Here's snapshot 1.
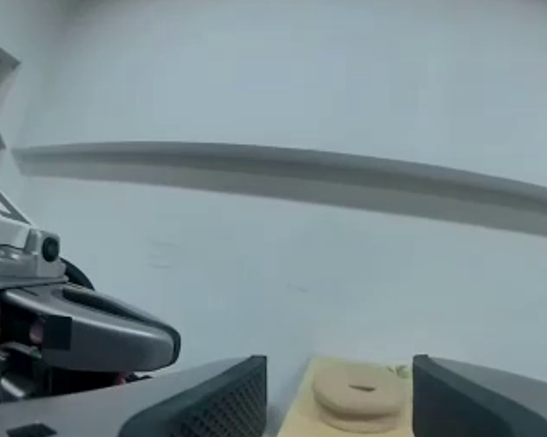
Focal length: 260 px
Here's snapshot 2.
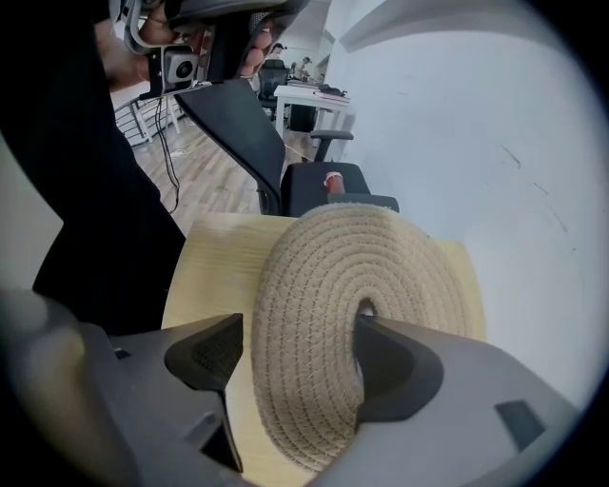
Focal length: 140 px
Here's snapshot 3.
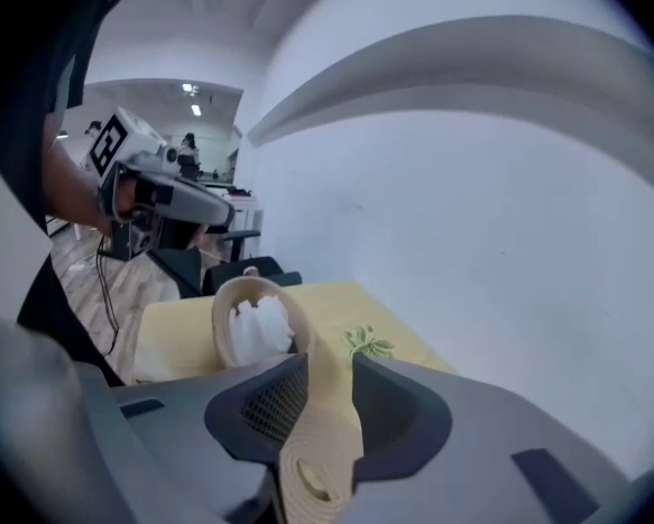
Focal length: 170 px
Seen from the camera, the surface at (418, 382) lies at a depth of 6 cm.
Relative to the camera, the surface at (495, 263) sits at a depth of 27 cm.
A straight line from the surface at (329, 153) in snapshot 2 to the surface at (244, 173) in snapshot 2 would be 101 cm long.
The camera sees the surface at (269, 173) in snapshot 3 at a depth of 131 cm.
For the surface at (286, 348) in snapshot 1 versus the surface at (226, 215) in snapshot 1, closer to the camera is the surface at (286, 348) in snapshot 1.
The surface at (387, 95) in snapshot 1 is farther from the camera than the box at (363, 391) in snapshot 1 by 30 cm.
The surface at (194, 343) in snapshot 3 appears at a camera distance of 26 cm.
